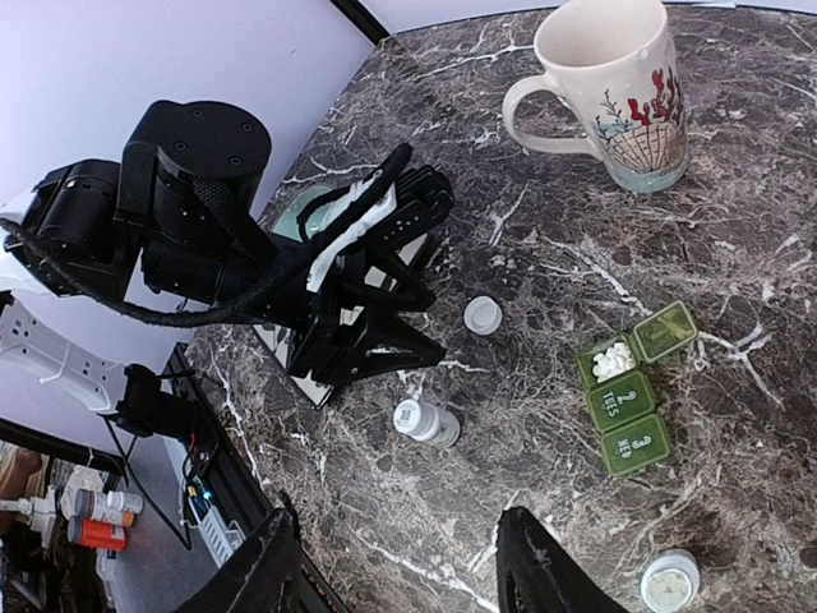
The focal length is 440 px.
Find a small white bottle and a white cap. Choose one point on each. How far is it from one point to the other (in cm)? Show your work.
Small white bottle: at (429, 424), depth ≈ 30.6 cm
White cap: at (483, 313), depth ≈ 35.8 cm
Difference in the image plane ≈ 9.2 cm
Depth difference = 35.8 − 30.6 = 5.2 cm
Straight-line distance = √(difference in the image plane² + depth difference²) = √(9.2² + 5.2²) = 10.6 cm
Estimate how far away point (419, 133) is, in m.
0.53
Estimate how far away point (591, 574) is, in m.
0.22
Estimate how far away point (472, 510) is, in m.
0.30
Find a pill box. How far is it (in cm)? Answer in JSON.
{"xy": [633, 446], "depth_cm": 22.3}
